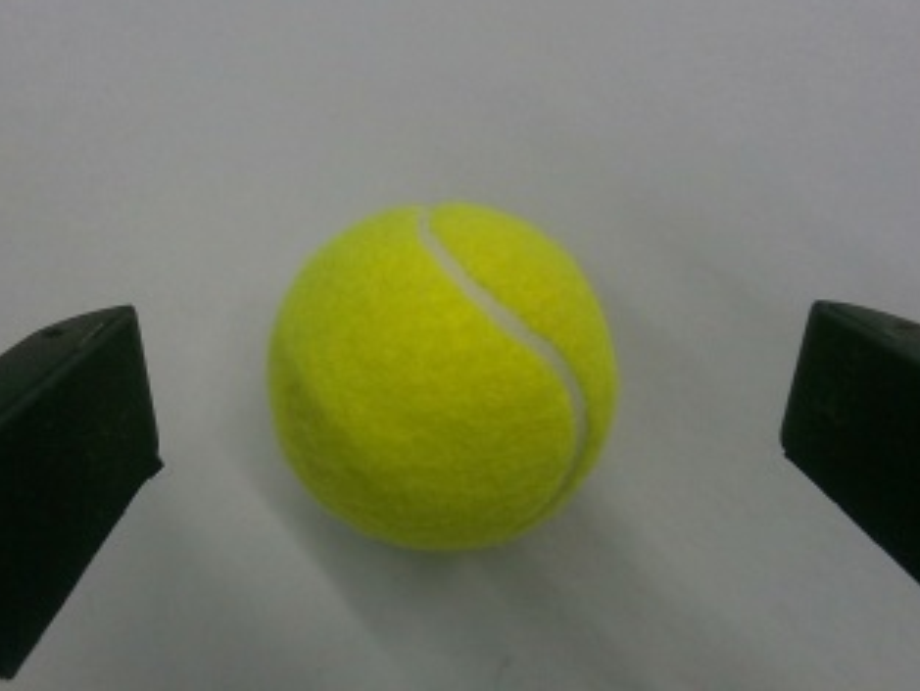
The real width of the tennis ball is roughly 6.1 cm.
